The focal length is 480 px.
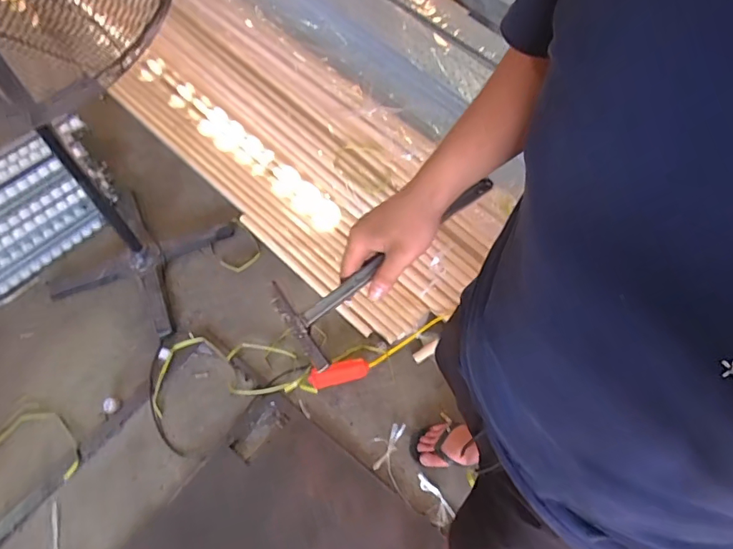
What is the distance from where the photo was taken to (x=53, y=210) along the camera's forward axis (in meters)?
1.522

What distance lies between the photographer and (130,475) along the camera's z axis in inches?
48.59

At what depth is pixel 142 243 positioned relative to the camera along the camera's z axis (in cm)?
149.1

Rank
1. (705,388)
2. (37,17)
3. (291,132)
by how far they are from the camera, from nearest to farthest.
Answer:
(705,388) < (37,17) < (291,132)

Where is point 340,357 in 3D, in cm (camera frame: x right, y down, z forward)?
(-7.5, 24.0, 139.7)

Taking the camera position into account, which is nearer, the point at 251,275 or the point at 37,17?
the point at 37,17

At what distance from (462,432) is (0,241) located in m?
1.496

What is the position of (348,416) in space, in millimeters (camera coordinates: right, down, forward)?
(-51, 390, 1321)

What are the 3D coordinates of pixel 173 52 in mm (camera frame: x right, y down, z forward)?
(-716, -825, 1783)

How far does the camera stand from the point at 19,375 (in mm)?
1348

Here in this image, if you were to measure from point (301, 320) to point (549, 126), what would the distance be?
32.8cm

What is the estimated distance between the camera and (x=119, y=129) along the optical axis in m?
1.758

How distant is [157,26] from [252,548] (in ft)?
3.755

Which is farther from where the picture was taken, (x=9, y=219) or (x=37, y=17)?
(x=9, y=219)

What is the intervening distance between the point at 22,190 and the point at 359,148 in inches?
42.64

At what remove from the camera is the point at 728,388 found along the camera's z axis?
225mm

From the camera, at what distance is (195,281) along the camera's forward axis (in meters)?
1.469

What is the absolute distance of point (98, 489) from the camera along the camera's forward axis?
4.031 ft

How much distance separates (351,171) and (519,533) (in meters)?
1.221

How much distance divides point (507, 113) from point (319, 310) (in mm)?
278

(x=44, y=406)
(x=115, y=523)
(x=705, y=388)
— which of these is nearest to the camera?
(x=705, y=388)

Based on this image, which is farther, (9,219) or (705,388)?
(9,219)

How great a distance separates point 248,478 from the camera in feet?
4.003
